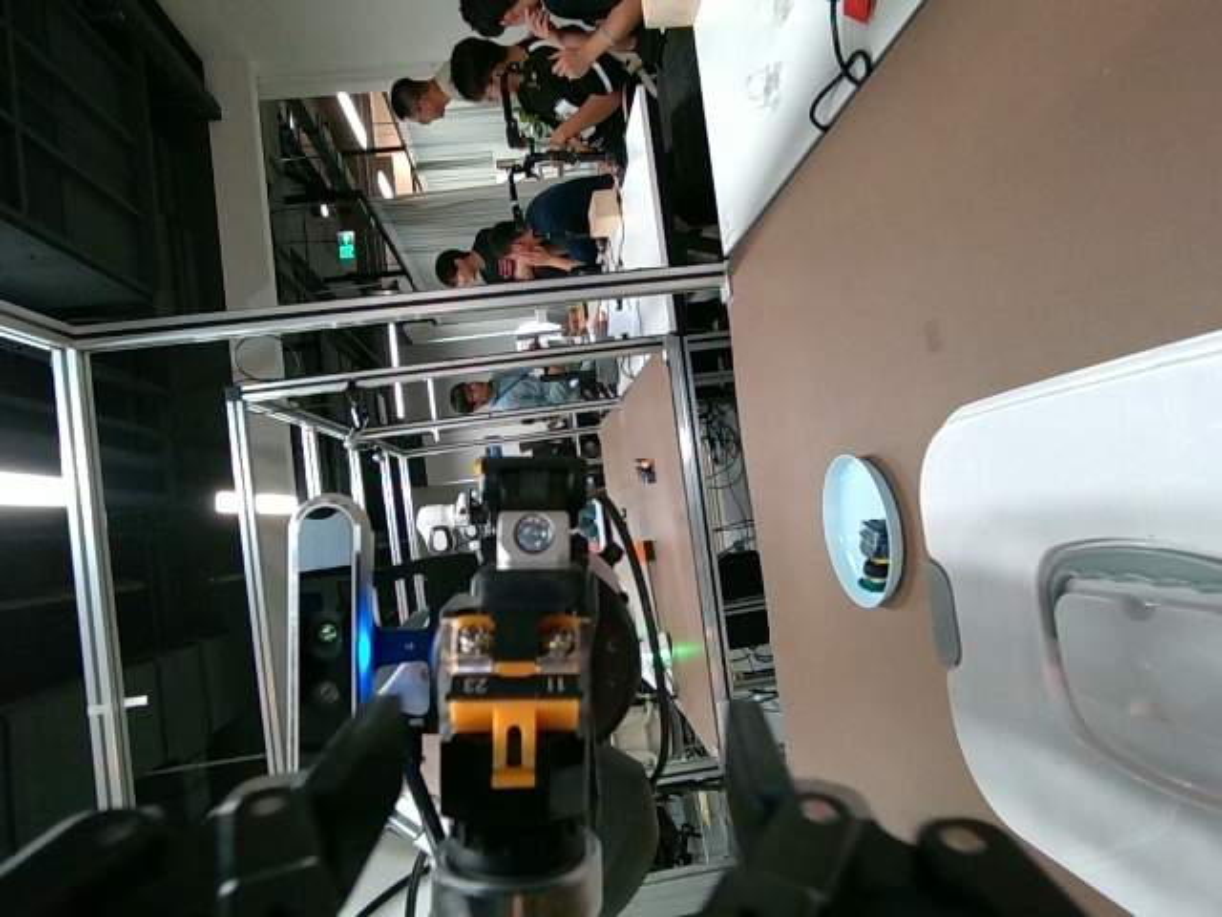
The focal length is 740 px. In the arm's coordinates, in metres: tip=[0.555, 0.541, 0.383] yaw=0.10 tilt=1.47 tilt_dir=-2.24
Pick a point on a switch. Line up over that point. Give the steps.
Switch: at (512, 726)
Spot straight below the gripper: (567, 730)
Error right in the image ~ -0.002 m
Error up in the image ~ 0.002 m
Image right, in the arm's axes = (cos(yaw), sin(yaw)) = (cos(0.10), sin(0.10)) = (0.995, 0.100)
Image up, in the arm's axes = (-sin(yaw), cos(yaw)) = (-0.100, 0.995)
Move = error right * image right + error up * image up = -0.002 * (0.995, 0.100) + 0.002 * (-0.100, 0.995) = (-0.002, 0.002) m
Target = tip + move = (0.555, 0.541) + (-0.002, 0.002) = (0.553, 0.543) m
Length of the move = sqrt((-0.002)**2 + 0.002**2) = 0.003 m
Lined up to begin with (within 0.02 m)? 0.003 < 0.02, so yes
